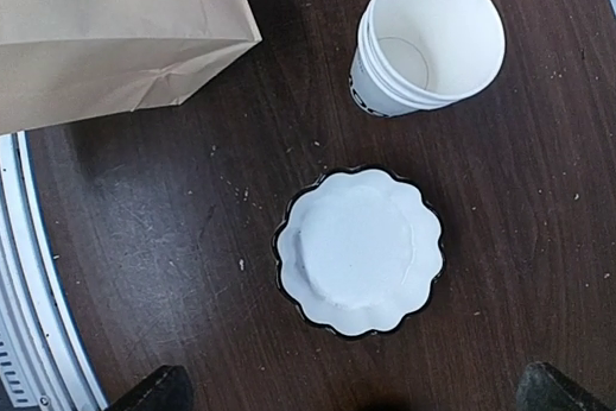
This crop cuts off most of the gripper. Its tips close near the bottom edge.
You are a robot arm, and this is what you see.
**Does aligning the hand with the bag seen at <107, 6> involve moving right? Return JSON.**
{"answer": false}

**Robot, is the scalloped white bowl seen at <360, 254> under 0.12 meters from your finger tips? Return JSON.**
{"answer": false}

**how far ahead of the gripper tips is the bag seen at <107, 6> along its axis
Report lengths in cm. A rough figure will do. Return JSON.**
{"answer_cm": 14}

